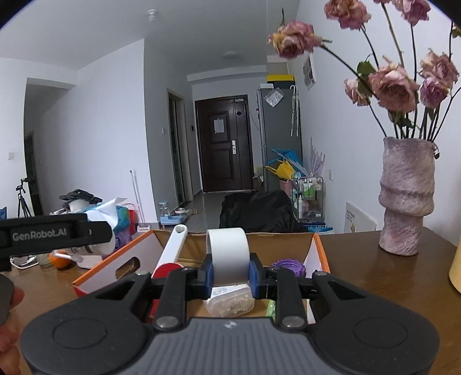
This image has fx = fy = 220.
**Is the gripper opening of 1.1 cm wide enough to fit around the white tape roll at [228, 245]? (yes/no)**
no

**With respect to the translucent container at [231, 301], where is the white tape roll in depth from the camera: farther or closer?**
closer

